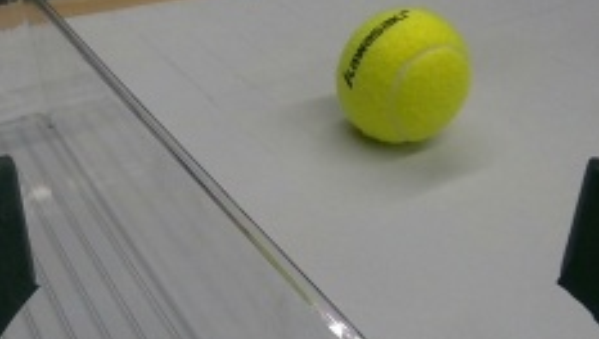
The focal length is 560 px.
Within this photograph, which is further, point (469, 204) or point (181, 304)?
point (469, 204)

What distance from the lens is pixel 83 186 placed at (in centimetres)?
25.1

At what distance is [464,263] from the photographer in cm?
23.2

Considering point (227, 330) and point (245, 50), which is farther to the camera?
point (245, 50)

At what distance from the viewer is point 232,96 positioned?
1.089 feet

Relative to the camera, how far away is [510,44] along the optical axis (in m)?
0.423

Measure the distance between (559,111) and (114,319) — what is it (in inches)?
11.19

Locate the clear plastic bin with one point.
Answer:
(114, 291)

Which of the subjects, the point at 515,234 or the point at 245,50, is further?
the point at 245,50

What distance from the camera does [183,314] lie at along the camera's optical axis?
0.645 ft

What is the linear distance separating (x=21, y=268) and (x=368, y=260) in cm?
16.3

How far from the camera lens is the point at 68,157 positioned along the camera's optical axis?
0.267 metres

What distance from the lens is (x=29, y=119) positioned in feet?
0.946

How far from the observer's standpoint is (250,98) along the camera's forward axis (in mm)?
330

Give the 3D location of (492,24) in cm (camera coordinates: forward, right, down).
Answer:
(45.5, 15.1, -11.3)

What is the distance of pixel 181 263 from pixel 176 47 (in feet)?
0.675

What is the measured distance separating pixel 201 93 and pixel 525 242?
0.635ft

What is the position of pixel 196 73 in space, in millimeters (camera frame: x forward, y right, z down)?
(350, -64, -59)
